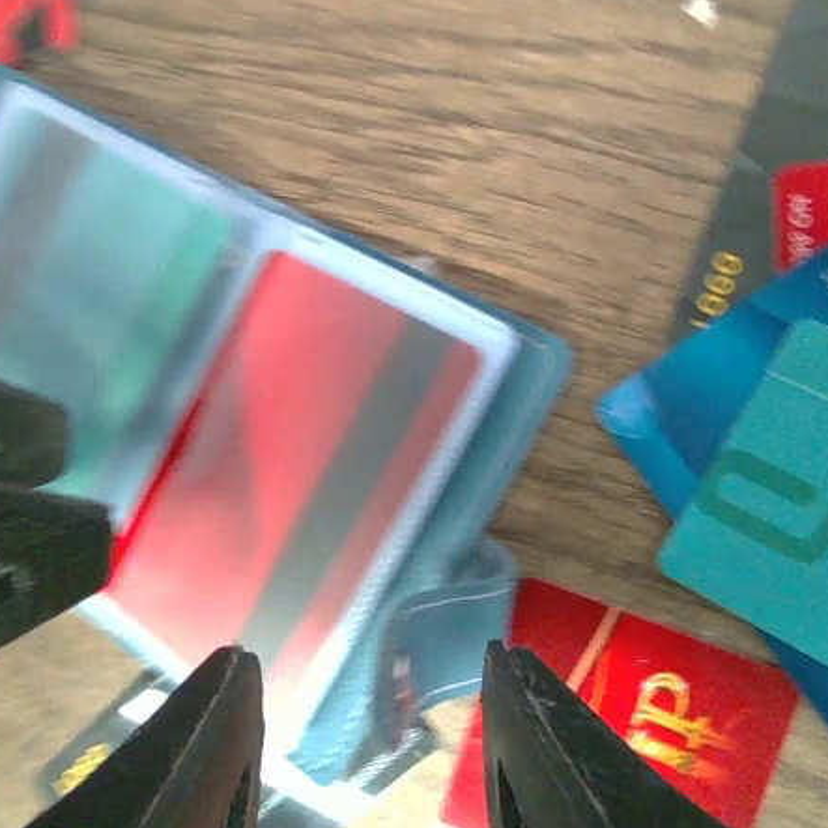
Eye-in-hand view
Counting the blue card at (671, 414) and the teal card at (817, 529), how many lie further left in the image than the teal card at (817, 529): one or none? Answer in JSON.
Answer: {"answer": "one"}
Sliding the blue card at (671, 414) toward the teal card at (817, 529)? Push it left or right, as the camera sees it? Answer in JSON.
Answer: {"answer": "right"}
